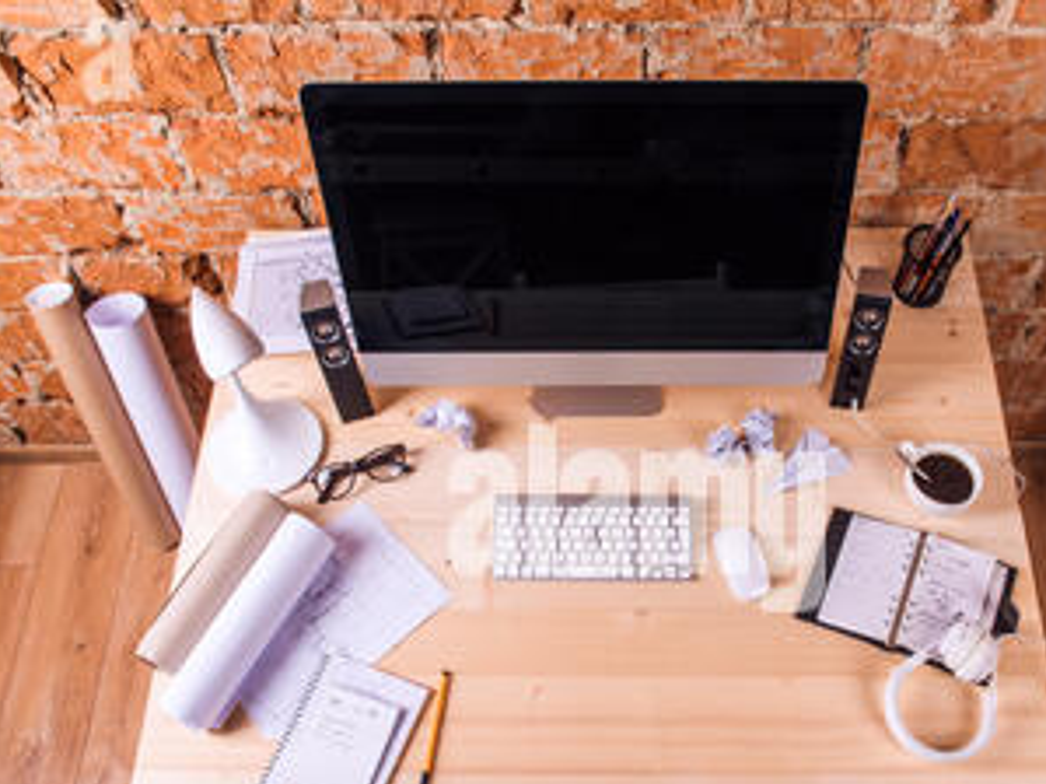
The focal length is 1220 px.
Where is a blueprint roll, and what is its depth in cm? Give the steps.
Location: (103, 411)
Edges: (40, 285), (169, 547)
Apparent size = sqrt((169 - 40)**2 + (547 - 285)**2) = 292 px
Real size ~ 51.0 cm
Depth = focal length * real size / apparent size = 1220 * 51.0 / 292 = 213.1 cm
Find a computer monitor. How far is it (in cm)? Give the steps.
Location: (589, 229)
Edges: (330, 222), (841, 229)
Apparent size = sqrt((841 - 330)**2 + (229 - 222)**2) = 511 px
Real size ~ 63.8 cm
Depth = focal length * real size / apparent size = 1220 * 63.8 / 511 = 152.3 cm
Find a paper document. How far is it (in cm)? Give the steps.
Location: (344, 614)
Edges: (250, 715), (404, 544)
Apparent size = sqrt((404 - 250)**2 + (715 - 544)**2) = 230 px
Real size ~ 30.6 cm
Depth = focal length * real size / apparent size = 1220 * 30.6 / 230 = 162.3 cm
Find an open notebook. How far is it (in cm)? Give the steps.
Location: (904, 586)
Edges: (813, 575), (1009, 596)
Apparent size = sqrt((1009 - 813)**2 + (596 - 575)**2) = 197 px
Real size ~ 26.4 cm
Depth = focal length * real size / apparent size = 1220 * 26.4 / 197 = 163.5 cm
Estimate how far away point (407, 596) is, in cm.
162.4
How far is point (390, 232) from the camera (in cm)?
152.0
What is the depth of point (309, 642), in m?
1.59
